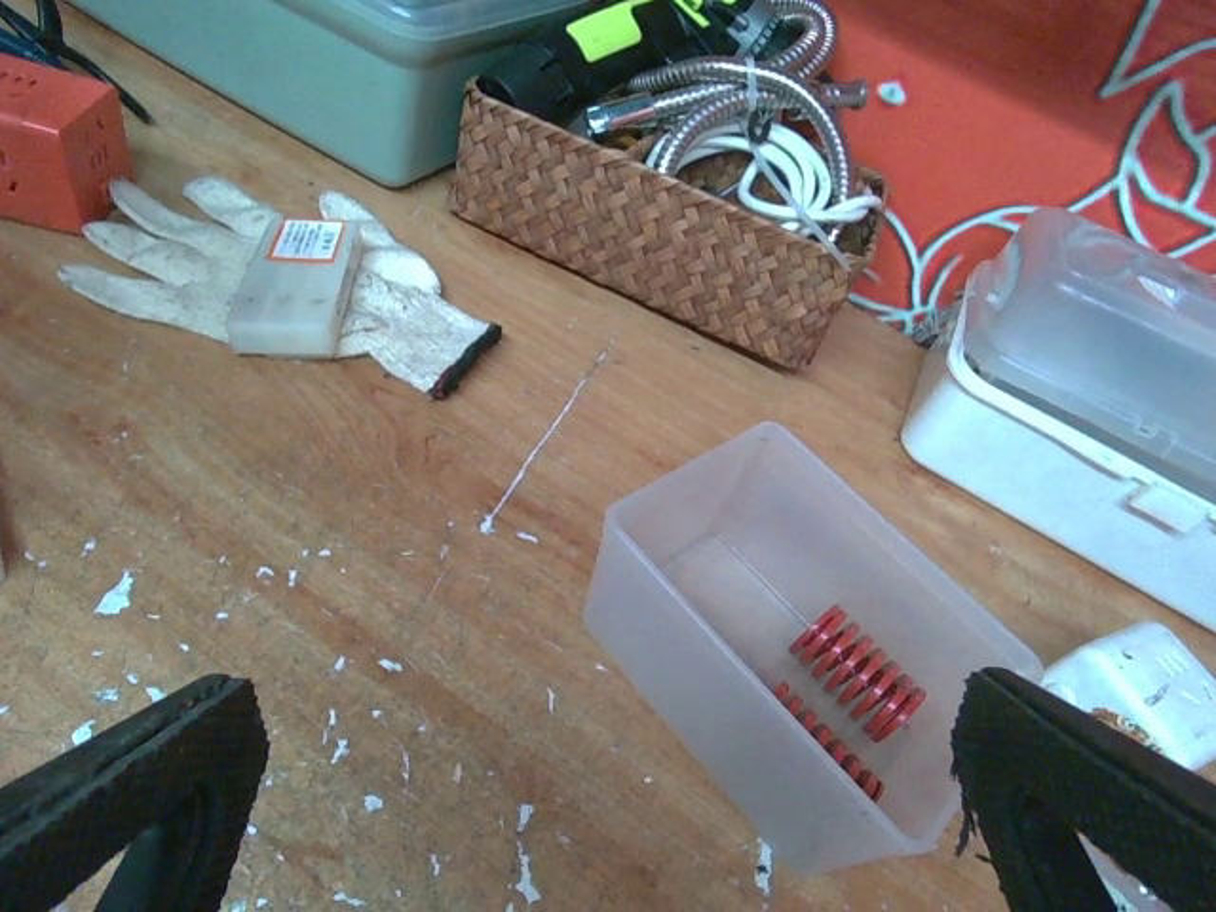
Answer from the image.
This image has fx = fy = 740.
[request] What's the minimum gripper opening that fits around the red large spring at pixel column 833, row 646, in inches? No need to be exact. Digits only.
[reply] 1
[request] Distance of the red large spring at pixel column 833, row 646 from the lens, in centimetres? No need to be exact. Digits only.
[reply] 31
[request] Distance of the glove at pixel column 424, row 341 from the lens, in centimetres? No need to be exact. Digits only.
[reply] 39
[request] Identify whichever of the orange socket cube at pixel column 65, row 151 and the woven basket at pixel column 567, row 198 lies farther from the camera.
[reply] woven basket
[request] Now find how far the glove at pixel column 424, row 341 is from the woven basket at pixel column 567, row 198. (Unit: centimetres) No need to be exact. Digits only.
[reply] 13
